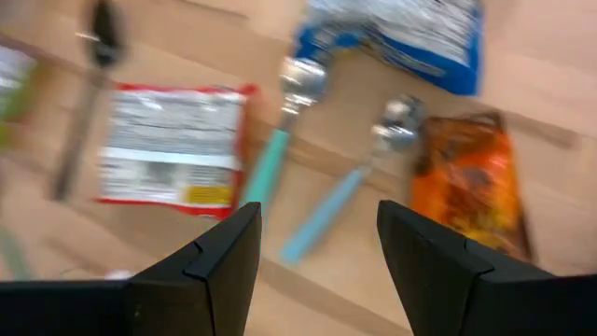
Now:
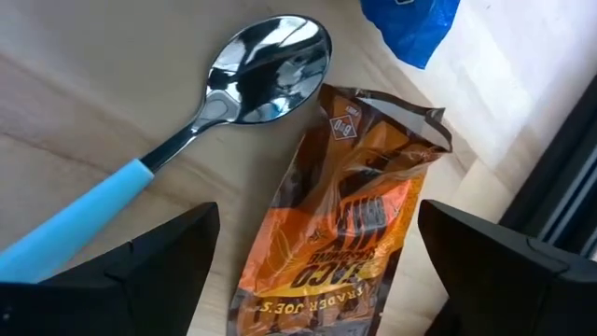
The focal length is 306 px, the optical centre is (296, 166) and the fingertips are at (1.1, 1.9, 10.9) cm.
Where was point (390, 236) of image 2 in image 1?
[502, 182]
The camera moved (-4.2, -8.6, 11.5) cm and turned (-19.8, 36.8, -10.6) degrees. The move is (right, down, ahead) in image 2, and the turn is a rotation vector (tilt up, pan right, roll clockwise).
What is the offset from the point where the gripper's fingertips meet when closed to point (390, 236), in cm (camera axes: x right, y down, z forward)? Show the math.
In image 1: (502, 182)
Lens distortion: small
With the camera's turn undone = (502, 182) rotated by (19.8, -36.8, 10.6) degrees = (286, 93)
Shift in y = 93 - 236 = -143 px
Pixels from centre = 93 - 166 = -73 px
Depth = (focal length * move down - pixels from centre * move ahead) / shift = (306 * (-8.6) - (-73) * 11.5) / (-143) = (-2631.6 - (-839.5)) / (-143) = -1792.1 / (-143) = 12.5 cm
Right of the camera = (x - centre x) * depth / focal length = (390 - 296) * 12.5 / 306 = 3.8 cm
Down from the camera = (y - centre y) * depth / focal length = (236 - 166) * 12.5 / 306 = 2.9 cm
From the fingertips = (right, down, depth) - fingertips = (3.8, 2.9, 12.5) - (1.1, 1.9, 10.9) = (2.7, 1.0, 1.6) cm
If I closed now, would that point be between the fingertips? maybe
